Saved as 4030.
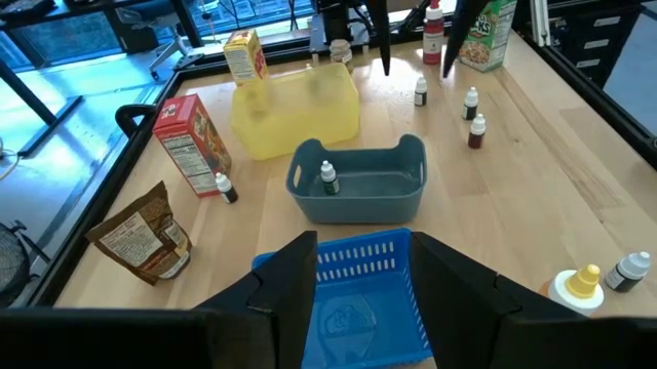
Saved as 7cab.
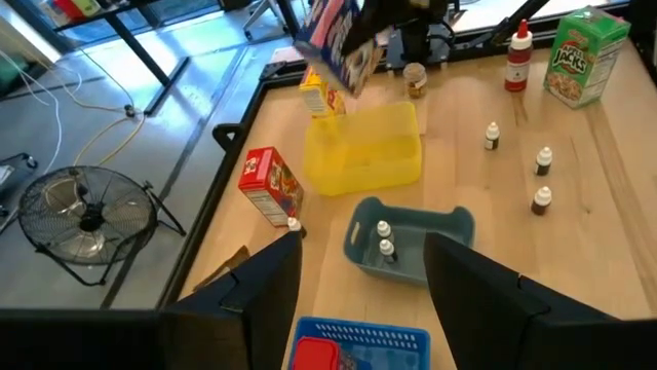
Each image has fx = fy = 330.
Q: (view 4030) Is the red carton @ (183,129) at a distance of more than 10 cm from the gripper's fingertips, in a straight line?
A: yes
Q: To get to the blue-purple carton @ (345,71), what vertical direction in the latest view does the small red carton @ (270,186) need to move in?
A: up
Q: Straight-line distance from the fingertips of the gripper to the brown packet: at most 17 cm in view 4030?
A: no
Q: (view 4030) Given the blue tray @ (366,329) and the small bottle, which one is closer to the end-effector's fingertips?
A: blue tray
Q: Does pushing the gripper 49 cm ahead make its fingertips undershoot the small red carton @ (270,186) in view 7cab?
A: no
